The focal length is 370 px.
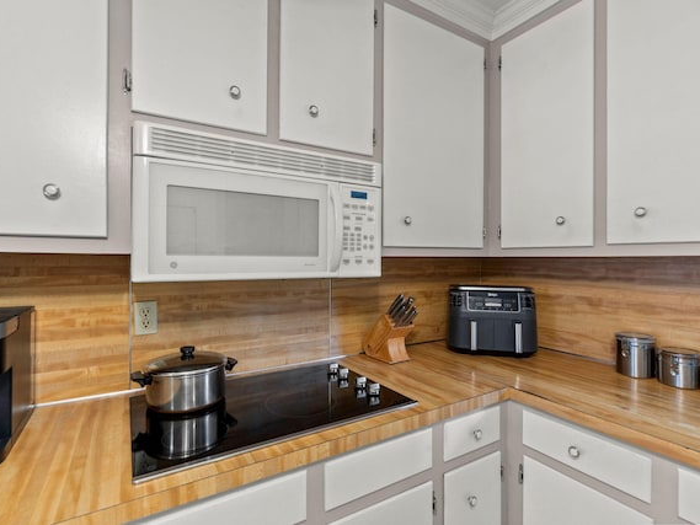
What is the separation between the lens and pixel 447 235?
156 cm

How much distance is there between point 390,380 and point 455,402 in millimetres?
265

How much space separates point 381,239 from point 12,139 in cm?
105

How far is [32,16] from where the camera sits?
0.86 m

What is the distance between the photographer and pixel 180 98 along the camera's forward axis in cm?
102

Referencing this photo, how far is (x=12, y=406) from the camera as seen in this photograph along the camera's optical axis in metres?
0.87

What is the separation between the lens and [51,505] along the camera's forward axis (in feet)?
2.20

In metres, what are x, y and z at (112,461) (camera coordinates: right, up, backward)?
(-0.52, -0.44, -0.81)

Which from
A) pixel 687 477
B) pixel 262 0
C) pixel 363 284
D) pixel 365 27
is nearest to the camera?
pixel 687 477

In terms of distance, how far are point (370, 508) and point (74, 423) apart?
2.71 ft

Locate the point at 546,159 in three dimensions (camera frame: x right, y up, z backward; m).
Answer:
(0.77, 0.41, -1.49)

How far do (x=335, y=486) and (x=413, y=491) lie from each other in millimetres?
284

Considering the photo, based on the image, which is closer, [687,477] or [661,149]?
[687,477]

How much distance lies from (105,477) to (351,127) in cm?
118

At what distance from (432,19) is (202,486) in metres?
1.75

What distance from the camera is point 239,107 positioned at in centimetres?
110

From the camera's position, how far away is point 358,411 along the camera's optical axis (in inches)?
42.8

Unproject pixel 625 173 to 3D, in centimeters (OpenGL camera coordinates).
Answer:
(92, 30, -126)

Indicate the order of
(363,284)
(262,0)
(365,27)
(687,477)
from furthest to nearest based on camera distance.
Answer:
(363,284) > (365,27) > (262,0) > (687,477)

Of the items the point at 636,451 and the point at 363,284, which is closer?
the point at 636,451

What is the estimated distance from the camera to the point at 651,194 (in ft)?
3.93

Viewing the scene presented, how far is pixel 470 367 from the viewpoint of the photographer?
153 centimetres
